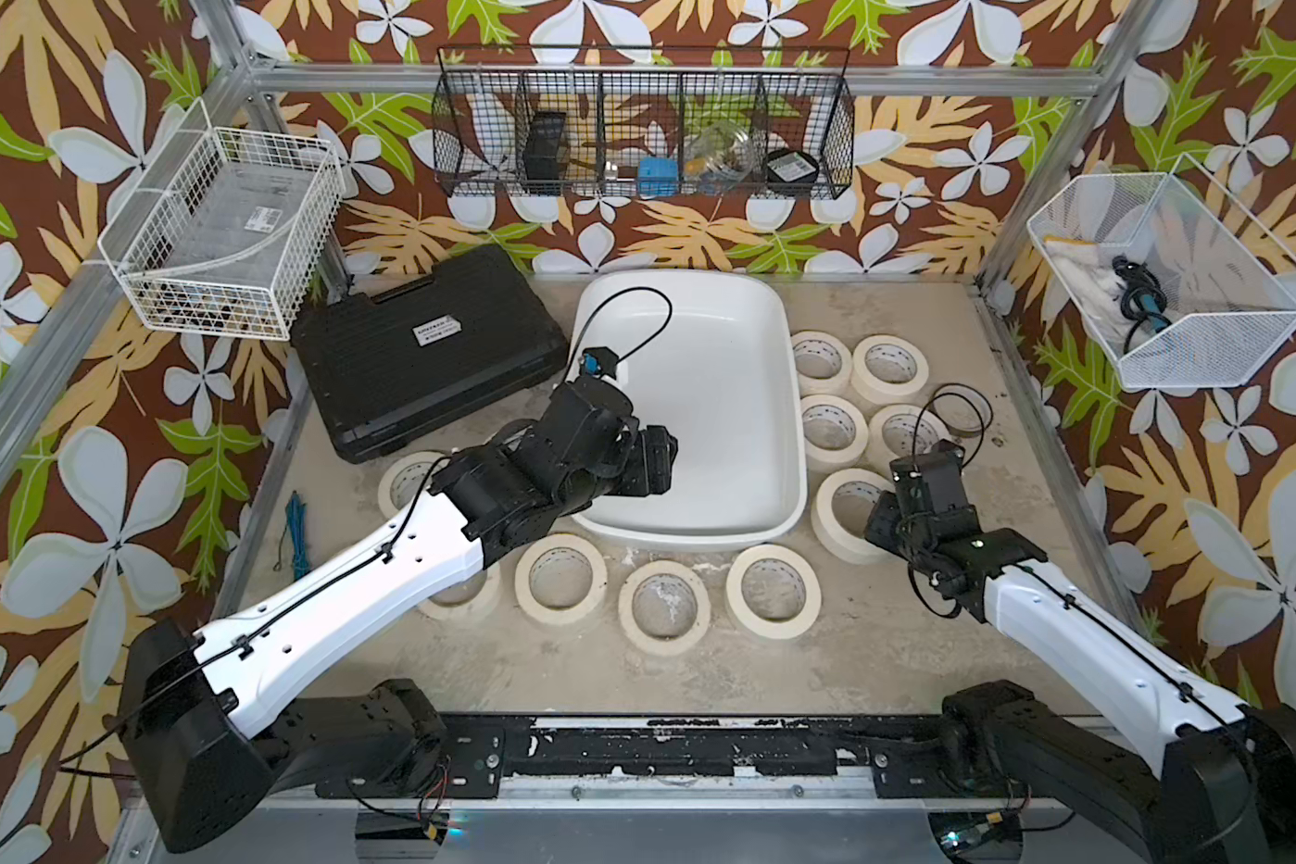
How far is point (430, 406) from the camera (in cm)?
98.3
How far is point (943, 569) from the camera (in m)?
0.626
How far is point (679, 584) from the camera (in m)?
0.861
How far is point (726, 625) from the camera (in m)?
0.849
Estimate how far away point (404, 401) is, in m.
0.985
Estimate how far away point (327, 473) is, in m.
0.979
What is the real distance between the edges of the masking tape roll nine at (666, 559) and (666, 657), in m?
0.113
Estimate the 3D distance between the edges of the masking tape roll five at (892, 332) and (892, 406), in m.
0.120
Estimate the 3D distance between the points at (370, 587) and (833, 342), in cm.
83.7
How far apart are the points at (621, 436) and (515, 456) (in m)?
0.092
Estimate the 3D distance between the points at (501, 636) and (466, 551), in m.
0.422
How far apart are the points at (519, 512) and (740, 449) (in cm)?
53.6
